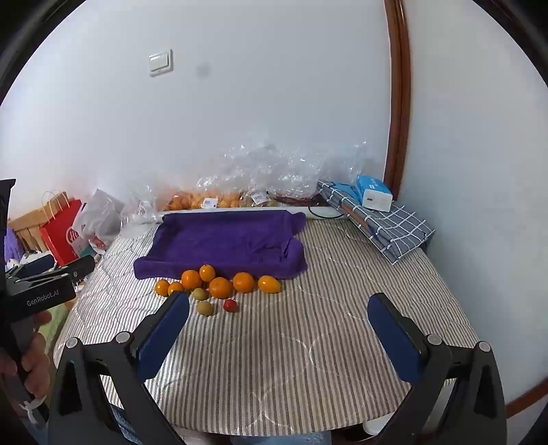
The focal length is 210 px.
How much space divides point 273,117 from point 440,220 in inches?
23.40

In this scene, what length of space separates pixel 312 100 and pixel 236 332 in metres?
0.664

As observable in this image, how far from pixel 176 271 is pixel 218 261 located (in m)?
0.095

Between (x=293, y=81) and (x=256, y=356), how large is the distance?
0.710 metres

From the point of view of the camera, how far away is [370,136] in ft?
2.096

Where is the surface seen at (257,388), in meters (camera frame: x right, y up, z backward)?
(-0.029, -0.217, -0.233)

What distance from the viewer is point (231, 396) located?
221 mm

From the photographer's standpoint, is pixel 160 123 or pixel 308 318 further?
pixel 160 123

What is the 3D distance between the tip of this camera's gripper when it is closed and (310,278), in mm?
292

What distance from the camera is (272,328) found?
1.043ft

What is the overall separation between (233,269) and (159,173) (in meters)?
0.517

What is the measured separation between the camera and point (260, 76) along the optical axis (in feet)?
1.696

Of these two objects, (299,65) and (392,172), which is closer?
(299,65)

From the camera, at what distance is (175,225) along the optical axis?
1.761 ft

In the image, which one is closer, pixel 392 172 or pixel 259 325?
pixel 259 325

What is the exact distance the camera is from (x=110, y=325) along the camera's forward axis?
0.288 meters

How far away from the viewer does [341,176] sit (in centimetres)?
66.4

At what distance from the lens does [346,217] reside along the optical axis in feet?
1.881

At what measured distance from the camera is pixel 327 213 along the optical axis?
0.567 metres

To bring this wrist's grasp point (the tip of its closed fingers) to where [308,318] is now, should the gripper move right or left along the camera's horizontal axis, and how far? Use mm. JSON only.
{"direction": "right", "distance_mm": 49}

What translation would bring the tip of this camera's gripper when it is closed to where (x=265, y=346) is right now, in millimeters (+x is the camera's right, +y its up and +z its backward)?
(-21, -139, -161)

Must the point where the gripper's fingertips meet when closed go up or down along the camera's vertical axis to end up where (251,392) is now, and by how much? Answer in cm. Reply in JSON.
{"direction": "down", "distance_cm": 18.4}

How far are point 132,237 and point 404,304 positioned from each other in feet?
2.387

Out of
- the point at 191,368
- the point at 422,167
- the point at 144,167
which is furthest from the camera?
the point at 144,167

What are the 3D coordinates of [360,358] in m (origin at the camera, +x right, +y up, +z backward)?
(0.126, -0.193, -0.263)

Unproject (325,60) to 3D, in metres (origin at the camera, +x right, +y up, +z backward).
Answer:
(0.149, 0.547, -0.490)

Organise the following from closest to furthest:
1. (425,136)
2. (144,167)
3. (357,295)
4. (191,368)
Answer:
(191,368)
(357,295)
(425,136)
(144,167)
